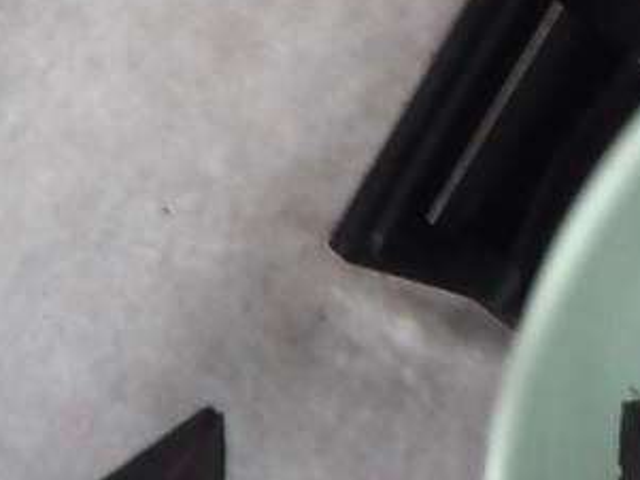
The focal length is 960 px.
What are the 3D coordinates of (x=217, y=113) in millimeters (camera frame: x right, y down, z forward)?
(-46, -57, 436)

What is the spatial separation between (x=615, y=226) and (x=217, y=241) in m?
0.297

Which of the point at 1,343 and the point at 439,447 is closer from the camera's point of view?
the point at 439,447

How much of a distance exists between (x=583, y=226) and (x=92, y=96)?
40.2 cm

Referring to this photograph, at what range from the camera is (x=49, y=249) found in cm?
49.8

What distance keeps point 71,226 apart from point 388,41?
0.655ft

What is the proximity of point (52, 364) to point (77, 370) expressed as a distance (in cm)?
2.0

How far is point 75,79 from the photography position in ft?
1.667

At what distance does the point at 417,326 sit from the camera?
1.146ft

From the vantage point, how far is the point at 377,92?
379mm

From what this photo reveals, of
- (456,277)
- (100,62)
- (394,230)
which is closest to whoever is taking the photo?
(394,230)

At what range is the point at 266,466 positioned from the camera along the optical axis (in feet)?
1.265

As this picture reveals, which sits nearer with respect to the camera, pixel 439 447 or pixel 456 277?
pixel 456 277

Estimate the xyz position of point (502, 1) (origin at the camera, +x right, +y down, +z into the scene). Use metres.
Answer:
(0.050, -0.065, 0.256)

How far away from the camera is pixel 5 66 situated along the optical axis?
0.551m

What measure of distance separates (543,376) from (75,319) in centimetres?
36.4

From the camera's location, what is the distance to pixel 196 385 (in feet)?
1.369

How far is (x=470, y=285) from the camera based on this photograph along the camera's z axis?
0.308 meters

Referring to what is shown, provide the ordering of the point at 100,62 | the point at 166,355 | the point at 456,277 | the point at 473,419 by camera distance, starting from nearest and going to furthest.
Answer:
the point at 456,277, the point at 473,419, the point at 166,355, the point at 100,62

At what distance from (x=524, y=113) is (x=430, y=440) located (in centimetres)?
12.5

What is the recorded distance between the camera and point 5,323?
51.2 centimetres

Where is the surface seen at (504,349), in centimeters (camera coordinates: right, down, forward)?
(6.3, 3.8, 32.5)

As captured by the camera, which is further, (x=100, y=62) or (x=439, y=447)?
(x=100, y=62)
